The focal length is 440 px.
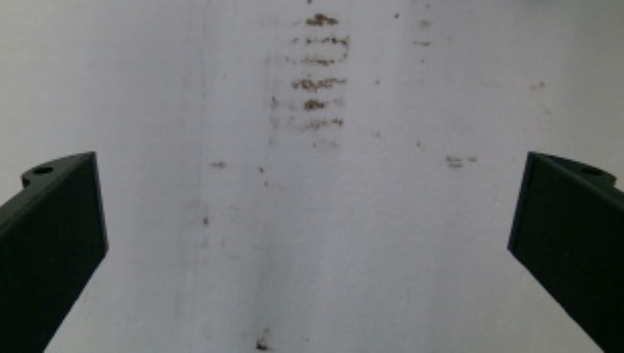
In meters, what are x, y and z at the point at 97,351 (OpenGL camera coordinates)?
(-0.120, -0.099, -0.238)

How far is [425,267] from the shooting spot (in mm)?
242

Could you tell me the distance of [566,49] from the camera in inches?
9.32

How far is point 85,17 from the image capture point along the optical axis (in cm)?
22.5

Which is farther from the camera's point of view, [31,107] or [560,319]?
[560,319]

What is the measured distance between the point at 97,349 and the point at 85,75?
15.3 centimetres

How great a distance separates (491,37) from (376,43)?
5.9 centimetres

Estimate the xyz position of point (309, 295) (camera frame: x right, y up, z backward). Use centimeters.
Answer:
(-0.2, -6.4, -24.0)

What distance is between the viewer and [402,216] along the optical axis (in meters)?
0.24

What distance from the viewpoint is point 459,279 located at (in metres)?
0.24

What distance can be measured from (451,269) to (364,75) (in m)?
0.11

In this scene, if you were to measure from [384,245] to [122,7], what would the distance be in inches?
7.54

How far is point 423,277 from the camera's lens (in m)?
0.24

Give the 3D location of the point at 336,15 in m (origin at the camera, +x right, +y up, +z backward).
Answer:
(0.012, 0.086, -0.231)

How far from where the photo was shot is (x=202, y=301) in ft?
0.78

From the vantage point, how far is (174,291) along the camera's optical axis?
0.778ft

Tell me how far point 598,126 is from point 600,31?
1.92 inches

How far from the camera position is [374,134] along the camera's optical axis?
0.773 feet

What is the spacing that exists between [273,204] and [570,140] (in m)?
0.16
